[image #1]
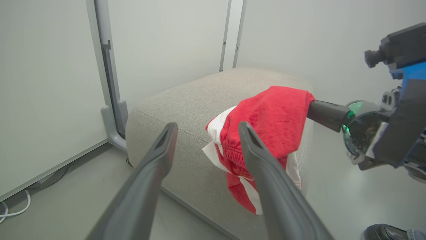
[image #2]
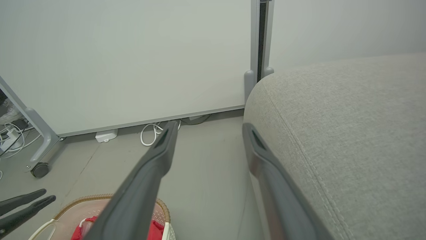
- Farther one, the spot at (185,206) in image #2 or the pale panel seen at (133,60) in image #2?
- the pale panel seen at (133,60) in image #2
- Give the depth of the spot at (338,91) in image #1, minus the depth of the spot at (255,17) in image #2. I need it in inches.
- 22.4 in
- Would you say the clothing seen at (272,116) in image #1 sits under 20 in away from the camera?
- yes
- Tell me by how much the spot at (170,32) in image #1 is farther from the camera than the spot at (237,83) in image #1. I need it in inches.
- around 6.5 in
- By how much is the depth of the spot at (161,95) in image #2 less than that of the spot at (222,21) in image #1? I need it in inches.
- 23.1 in
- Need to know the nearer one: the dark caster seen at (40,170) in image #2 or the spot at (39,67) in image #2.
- the spot at (39,67) in image #2
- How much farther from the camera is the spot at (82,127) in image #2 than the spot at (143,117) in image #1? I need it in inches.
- 10.3 in
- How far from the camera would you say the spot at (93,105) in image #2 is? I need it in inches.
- around 27.0 in
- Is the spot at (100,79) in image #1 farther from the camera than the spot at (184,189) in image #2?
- yes
